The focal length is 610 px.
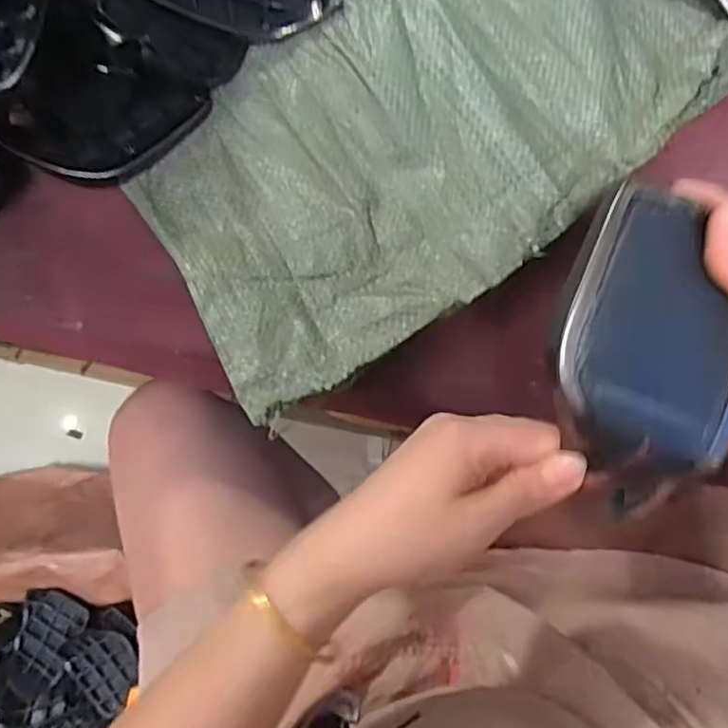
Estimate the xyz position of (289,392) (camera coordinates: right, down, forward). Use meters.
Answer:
(-0.040, 0.015, 0.335)

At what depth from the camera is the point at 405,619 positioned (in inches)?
17.26

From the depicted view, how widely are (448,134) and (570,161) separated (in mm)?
77

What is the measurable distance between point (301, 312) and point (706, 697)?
0.368 meters

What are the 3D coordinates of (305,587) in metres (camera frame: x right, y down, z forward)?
(-0.024, 0.094, 0.268)

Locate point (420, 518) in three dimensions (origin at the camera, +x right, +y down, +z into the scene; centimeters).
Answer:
(2.5, 6.6, 26.5)

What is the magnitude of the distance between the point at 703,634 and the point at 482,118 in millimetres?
398

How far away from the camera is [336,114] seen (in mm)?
381

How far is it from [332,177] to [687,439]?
0.252 meters

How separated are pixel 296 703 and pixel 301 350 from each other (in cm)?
21.4

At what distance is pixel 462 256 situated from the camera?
0.358 meters

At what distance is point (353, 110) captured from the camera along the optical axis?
37.9cm

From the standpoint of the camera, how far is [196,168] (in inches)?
15.44

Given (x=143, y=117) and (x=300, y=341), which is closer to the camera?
(x=300, y=341)

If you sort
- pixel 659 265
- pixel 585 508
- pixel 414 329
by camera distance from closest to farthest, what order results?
pixel 659 265, pixel 414 329, pixel 585 508

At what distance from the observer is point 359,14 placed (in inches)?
14.56

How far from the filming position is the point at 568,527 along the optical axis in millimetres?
622

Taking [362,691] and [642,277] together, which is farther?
[362,691]

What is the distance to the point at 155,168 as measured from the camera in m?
0.394

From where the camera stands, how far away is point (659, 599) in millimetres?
472

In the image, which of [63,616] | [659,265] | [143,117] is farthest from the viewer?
[63,616]

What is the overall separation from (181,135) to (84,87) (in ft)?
0.199

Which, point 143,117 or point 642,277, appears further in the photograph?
point 143,117
